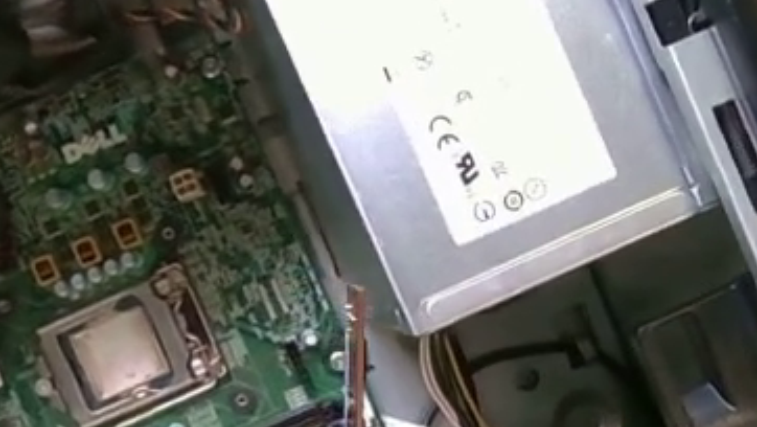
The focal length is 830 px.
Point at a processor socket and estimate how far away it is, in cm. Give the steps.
Position in the image: (130, 354)
Opposite edges: (56, 387), (206, 319)
Size in pixels = √((206 − 56)² + (387 − 319)²) = 165 px
Physical size ≈ 6.8 cm
Depth = focal length × physical size ÷ size in pixels = 830 × 6.8 ÷ 165 = 34.2 cm
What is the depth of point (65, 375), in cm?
33.9
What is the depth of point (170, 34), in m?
0.326
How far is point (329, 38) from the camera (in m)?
0.199
